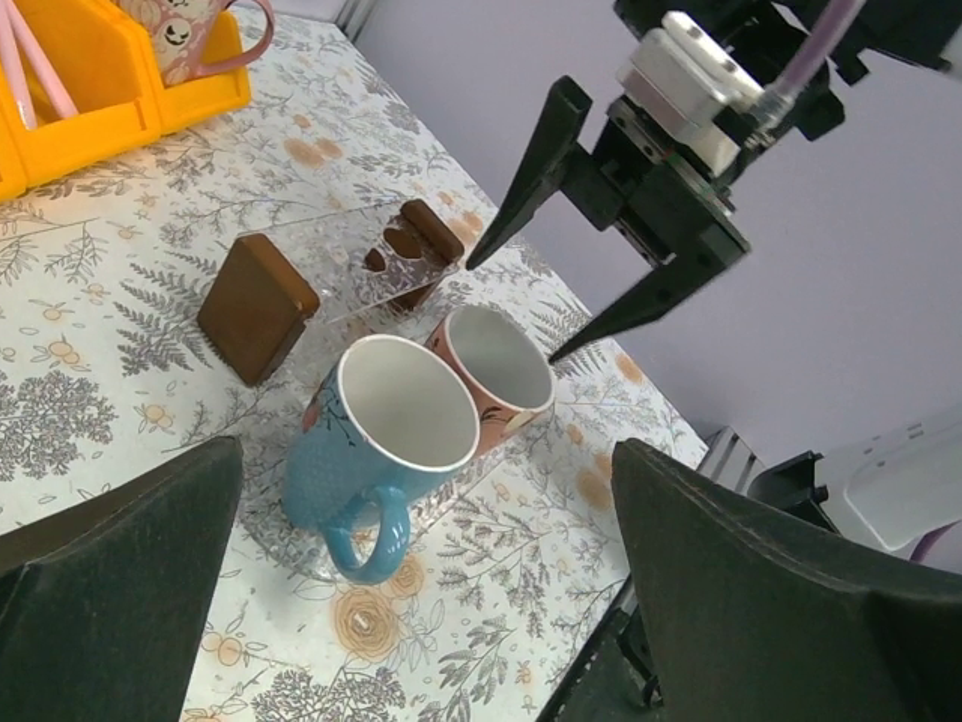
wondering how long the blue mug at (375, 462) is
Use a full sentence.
The span of the blue mug at (375, 462) along its longest direction is 4.4 inches.

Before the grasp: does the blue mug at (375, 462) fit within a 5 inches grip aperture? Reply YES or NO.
YES

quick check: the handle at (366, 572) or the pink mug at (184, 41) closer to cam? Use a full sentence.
Between the handle at (366, 572) and the pink mug at (184, 41), the one that comes first in depth is the handle.

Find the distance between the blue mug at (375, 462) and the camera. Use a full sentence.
Looking through the camera, the blue mug at (375, 462) is about 11.6 inches away.

